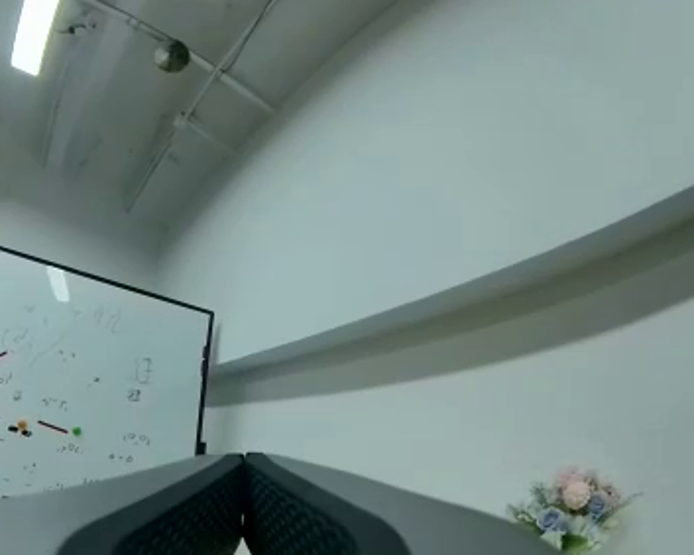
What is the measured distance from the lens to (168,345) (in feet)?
3.153

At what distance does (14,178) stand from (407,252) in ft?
9.665

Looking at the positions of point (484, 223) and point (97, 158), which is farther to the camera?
point (97, 158)

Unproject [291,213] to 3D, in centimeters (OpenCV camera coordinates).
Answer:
(-21.4, -26.2, 118.3)

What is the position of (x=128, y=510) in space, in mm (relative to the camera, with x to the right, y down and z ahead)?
(-49, 58, 46)

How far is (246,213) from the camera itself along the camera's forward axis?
56.95 inches

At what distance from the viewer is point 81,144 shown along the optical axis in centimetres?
169.7

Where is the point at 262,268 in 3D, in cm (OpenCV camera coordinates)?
(-33.6, -3.9, 116.4)

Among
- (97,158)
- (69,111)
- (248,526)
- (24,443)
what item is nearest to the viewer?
(248,526)

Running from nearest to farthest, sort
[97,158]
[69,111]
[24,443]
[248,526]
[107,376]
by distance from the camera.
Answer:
[248,526]
[24,443]
[107,376]
[69,111]
[97,158]

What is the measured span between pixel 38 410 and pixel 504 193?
4.629 ft

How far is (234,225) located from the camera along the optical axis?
1.491 m

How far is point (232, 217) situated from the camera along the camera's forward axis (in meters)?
1.538

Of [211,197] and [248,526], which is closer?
[248,526]

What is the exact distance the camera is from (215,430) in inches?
46.53

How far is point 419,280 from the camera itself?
0.736 m

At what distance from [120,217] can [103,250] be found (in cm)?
40.7

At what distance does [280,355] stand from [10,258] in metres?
1.068

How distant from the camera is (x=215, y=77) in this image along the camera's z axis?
4.680ft

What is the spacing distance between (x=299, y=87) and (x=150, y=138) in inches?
49.53

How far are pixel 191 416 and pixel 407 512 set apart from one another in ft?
3.687

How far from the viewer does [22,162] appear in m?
1.464

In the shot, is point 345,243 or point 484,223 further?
point 345,243
